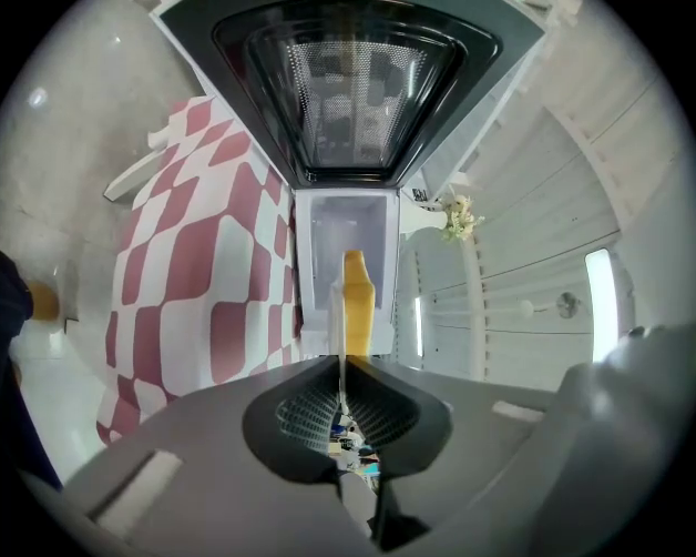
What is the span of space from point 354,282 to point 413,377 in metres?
0.069

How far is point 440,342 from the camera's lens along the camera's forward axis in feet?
10.111

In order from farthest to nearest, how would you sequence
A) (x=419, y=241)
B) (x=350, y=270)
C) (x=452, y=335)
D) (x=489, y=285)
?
(x=419, y=241)
(x=452, y=335)
(x=489, y=285)
(x=350, y=270)

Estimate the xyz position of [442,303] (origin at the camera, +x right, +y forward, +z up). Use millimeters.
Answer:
(1908, 3100, -508)

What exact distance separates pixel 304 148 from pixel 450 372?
3699mm

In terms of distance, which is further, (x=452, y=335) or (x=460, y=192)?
(x=452, y=335)

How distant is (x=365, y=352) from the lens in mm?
122

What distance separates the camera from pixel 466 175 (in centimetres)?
184.0

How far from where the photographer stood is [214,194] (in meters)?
0.146

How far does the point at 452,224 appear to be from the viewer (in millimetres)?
457

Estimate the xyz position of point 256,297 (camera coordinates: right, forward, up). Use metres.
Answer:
(-0.130, 0.220, -0.028)

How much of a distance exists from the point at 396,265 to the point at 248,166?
347mm

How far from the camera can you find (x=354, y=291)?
112mm

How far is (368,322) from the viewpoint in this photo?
116 millimetres

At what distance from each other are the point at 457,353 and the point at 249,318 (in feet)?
11.009

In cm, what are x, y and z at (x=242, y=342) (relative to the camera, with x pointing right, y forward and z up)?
(-12.9, 17.8, -7.9)

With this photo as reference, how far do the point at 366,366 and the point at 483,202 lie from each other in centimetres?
293.3

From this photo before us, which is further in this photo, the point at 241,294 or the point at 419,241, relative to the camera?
the point at 419,241

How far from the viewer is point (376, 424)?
7.2 cm

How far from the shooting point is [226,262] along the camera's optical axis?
6.07 inches

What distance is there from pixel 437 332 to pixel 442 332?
20.6 centimetres

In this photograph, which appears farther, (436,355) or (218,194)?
(436,355)

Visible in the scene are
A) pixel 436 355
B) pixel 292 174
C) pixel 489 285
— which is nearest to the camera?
pixel 292 174
